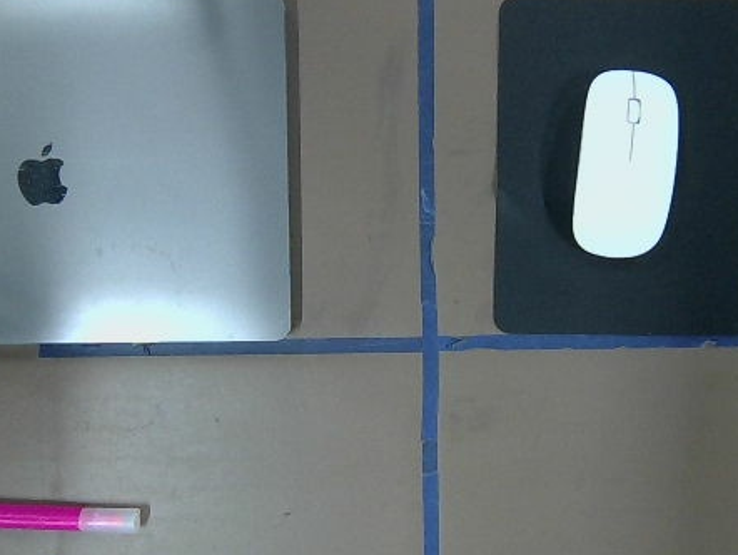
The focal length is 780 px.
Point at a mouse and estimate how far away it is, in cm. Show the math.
Position in the image: (626, 161)
Opposite edges: (616, 256), (638, 72)
Span in the image = √((638 - 616)² + (256 - 72)²) = 185 px
Real span ≈ 11.1 cm
Distance from the camera = focal length · real span / span in the image = 780 · 11.1 / 185 = 46.8 cm
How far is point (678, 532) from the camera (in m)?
0.51
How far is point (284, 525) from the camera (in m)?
0.51
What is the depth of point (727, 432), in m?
0.51
